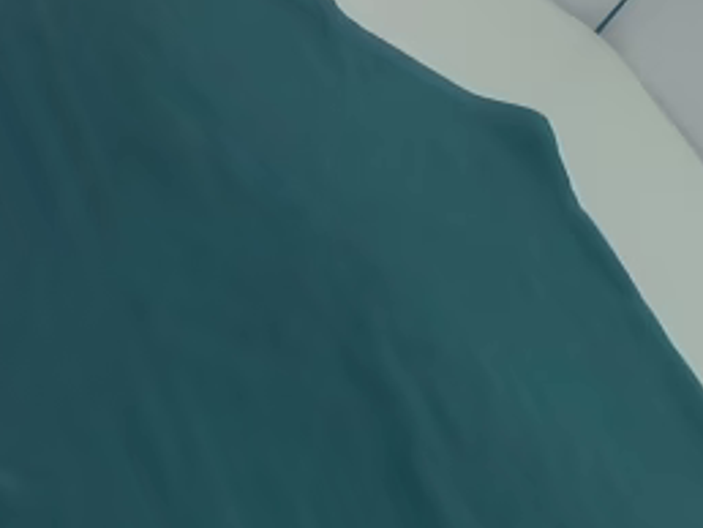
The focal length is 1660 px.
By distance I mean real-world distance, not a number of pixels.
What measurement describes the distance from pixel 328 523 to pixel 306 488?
12 mm

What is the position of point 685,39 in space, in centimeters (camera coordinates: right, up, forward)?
(23.7, 16.0, 118.6)

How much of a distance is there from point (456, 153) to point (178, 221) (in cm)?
26.4

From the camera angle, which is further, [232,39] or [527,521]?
[232,39]

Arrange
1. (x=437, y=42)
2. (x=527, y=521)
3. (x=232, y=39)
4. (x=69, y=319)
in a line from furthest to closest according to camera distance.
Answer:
(x=437, y=42) → (x=232, y=39) → (x=527, y=521) → (x=69, y=319)

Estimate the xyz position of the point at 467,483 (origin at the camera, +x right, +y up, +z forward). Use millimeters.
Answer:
(34, -65, 491)

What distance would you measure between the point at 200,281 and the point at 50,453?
12.3cm

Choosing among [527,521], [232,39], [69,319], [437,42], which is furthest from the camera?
[437,42]

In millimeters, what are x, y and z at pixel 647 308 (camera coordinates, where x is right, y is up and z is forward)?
(136, -20, 756)

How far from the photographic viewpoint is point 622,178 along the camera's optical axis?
3.098ft

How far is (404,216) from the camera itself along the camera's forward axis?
0.635m

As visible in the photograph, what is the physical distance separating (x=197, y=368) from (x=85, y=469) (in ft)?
0.245

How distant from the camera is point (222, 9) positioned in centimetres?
67.0

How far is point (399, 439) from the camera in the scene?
0.482m

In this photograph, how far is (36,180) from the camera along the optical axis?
0.456m

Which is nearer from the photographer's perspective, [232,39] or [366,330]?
[366,330]

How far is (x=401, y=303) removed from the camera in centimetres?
56.7

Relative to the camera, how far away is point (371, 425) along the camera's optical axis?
18.75 inches

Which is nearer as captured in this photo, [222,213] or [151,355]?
[151,355]

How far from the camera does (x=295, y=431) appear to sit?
44.4 centimetres

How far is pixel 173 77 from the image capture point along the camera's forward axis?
580 mm

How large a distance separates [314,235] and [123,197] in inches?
3.61

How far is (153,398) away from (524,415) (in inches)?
7.48
